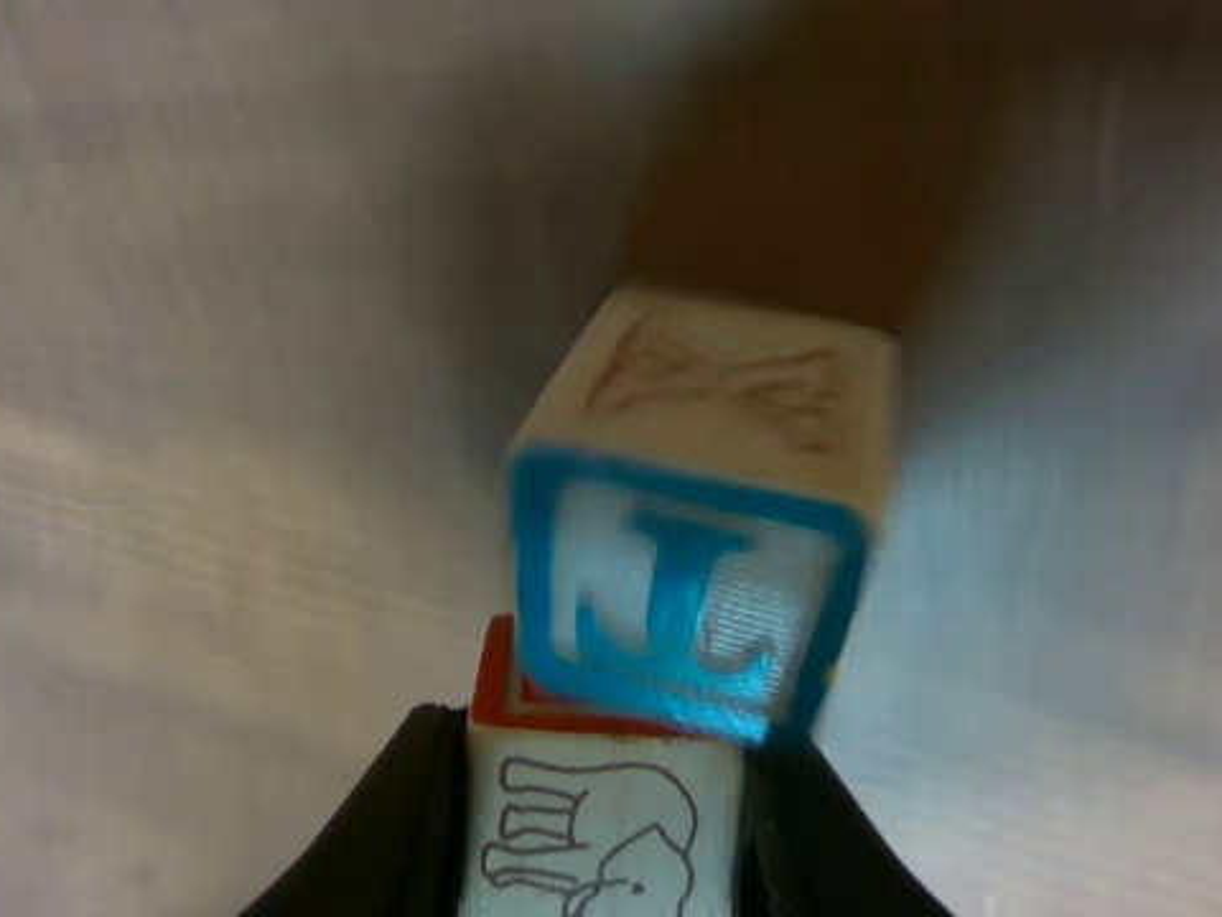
(1) What is the length of the blue-faced cube at its widest or tallest, whichever is longer?
Solution: About 4.3 centimetres.
(2) What distance separates the blue-faced cube from the camera?
Solution: Roughly 6.9 centimetres from the viewpoint.
(3) Judging by the image, how wide do you think the blue-faced cube is?
Solution: The blue-faced cube: about 3.0 centimetres.
